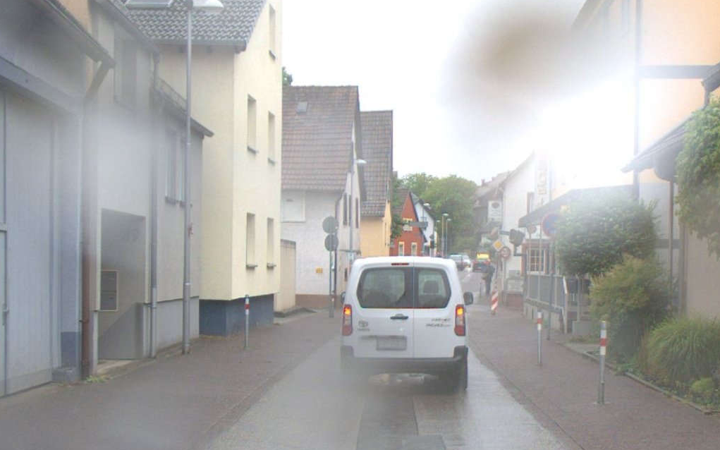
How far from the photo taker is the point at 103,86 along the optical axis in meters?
16.3

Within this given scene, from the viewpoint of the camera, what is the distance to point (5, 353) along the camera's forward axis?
44.9 feet

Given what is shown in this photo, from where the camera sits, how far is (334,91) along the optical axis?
54768 millimetres

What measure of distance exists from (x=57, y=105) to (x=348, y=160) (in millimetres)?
37202

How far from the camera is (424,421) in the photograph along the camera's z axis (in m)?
12.7

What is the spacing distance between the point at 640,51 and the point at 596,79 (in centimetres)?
767

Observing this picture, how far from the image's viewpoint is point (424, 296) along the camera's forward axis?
15.0 meters

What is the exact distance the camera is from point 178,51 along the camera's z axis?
2687 cm

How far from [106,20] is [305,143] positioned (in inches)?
1414

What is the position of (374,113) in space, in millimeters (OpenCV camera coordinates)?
(945, -6631, 71442)

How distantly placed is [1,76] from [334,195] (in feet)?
126

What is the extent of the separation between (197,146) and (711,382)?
1335cm

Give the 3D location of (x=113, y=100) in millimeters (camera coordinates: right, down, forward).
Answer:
(-3707, -1773, 17482)

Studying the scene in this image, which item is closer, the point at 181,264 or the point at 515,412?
the point at 515,412

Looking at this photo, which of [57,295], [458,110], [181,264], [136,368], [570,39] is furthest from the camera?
[458,110]

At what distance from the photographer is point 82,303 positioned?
16075mm

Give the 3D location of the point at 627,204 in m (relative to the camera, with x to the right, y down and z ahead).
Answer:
(6.05, -0.44, 25.55)

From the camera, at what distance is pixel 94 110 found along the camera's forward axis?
16.7 m

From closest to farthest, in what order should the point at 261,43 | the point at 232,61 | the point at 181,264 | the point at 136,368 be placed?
1. the point at 136,368
2. the point at 181,264
3. the point at 232,61
4. the point at 261,43

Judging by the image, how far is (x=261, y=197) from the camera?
98.8ft

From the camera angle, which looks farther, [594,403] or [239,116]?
[239,116]

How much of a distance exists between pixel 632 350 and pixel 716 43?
1044cm
